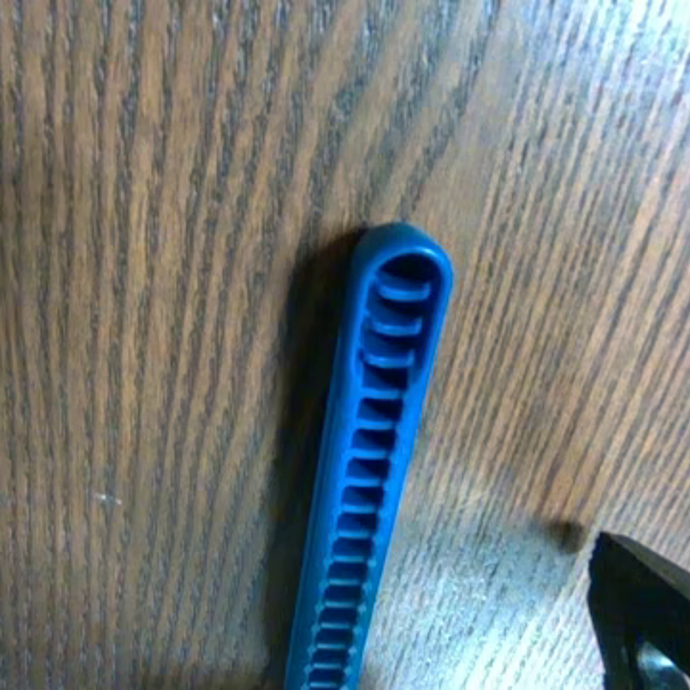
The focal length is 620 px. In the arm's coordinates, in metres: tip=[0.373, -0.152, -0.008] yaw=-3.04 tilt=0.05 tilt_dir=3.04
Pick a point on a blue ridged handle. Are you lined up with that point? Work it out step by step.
Blue ridged handle: at (397, 290)
Going straight down, the gripper lands at: (260, 554)
Offset right in the image ≈ 0.015 m
Offset up in the image ≈ 0.048 m
Image right, in the arm's axes = (cos(yaw), sin(yaw)) = (cos(-3.04), sin(-3.04)) = (-0.995, -0.101)
Image up, in the arm's axes = (-sin(yaw), cos(yaw)) = (0.101, -0.995)
Move = offset right × image right + offset up × image up = 0.015 × (-0.995, -0.101) + 0.048 × (0.101, -0.995) = (-0.010, -0.049) m
New position = tip + move = (0.373, -0.152) + (-0.010, -0.049) = (0.363, -0.201) m
Length of the move = √((-0.010)² + (-0.049)²) = 0.050 m
Lined up (within 0.02 m)? 0.050 ≥ 0.02, so no
